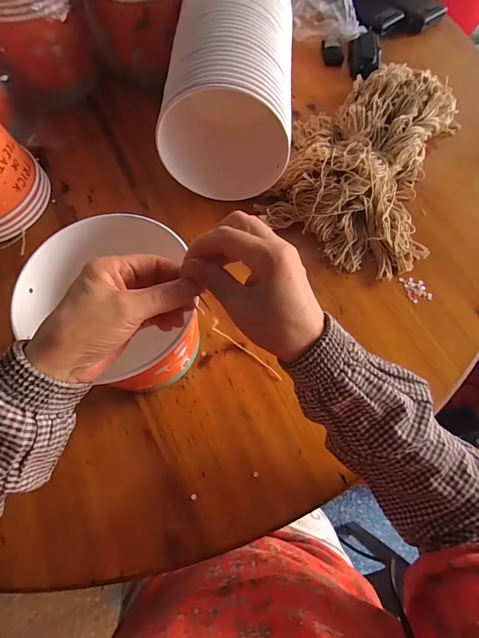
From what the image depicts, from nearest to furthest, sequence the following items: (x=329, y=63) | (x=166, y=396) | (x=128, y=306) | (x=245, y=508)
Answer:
(x=128, y=306) → (x=245, y=508) → (x=166, y=396) → (x=329, y=63)

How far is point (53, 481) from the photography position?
0.366 meters

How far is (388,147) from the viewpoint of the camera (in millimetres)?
476

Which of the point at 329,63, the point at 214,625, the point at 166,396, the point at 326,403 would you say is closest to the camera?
the point at 326,403

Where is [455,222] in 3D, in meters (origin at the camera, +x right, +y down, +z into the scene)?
(0.303, -0.136, 0.485)

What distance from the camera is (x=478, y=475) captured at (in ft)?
0.883

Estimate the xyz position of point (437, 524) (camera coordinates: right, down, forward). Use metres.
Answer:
(0.157, 0.163, 0.274)

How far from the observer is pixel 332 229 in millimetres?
468

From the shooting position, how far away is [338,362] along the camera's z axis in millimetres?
244

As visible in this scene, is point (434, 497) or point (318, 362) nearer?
point (318, 362)

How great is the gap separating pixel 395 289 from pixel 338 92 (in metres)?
0.389

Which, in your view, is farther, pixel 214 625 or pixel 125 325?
pixel 214 625

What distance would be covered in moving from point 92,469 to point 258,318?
0.273 metres

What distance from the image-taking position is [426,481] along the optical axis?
26.9 cm

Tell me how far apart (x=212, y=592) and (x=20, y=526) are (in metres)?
0.206

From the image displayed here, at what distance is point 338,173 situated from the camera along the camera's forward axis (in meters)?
0.475

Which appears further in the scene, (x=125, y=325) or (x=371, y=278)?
(x=371, y=278)

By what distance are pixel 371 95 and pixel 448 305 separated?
32.7cm

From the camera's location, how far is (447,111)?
1.699ft

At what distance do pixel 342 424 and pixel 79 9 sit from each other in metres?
0.658

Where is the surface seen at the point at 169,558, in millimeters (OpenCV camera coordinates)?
(-71, 241, 348)

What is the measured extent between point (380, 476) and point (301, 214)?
33.5 centimetres

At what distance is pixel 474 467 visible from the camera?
27.3cm
